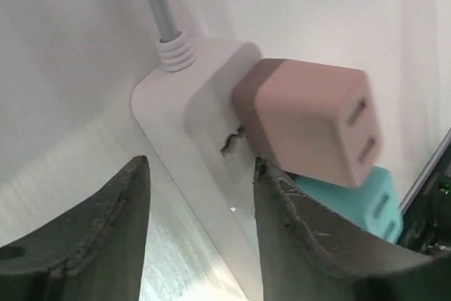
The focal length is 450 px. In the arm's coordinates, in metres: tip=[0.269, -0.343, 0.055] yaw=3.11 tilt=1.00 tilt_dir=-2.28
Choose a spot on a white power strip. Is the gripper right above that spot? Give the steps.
White power strip: at (183, 111)
Going straight down, the gripper lands at: (129, 145)
Gap right in the image ≈ 0.001 m
Gap up in the image ≈ 0.017 m
Image right, in the arm's axes = (cos(yaw), sin(yaw)) = (cos(3.11), sin(3.11)) = (-1.000, 0.032)
Image up, in the arm's axes = (-sin(yaw), cos(yaw)) = (-0.032, -1.000)
Move = gap right * image right + gap up * image up = 0.001 * (-1.000, 0.032) + 0.017 * (-0.032, -1.000) = (-0.002, -0.017) m
Goal = tip + move = (0.269, -0.343) + (-0.002, -0.017) = (0.267, -0.360) m
Length of the move = sqrt((-0.002)^2 + (-0.017)^2) = 0.017 m
Lined up (within 0.02 m)? 0.017 < 0.02, so yes
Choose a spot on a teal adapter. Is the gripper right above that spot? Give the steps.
Teal adapter: at (364, 204)
Going straight down, the gripper lands at: (129, 145)
Gap right in the image ≈ 0.054 m
Gap up in the image ≈ -0.019 m
Image right, in the arm's axes = (cos(yaw), sin(yaw)) = (cos(3.11), sin(3.11)) = (-1.000, 0.032)
Image up, in the arm's axes = (-sin(yaw), cos(yaw)) = (-0.032, -1.000)
Move = gap right * image right + gap up * image up = 0.054 * (-1.000, 0.032) + (-0.019) * (-0.032, -1.000) = (-0.053, 0.021) m
Goal = tip + move = (0.269, -0.343) + (-0.053, 0.021) = (0.216, -0.322) m
Length of the move = sqrt((-0.053)^2 + 0.021^2) = 0.057 m
Lined up (within 0.02 m)? 0.057 >= 0.02, so no
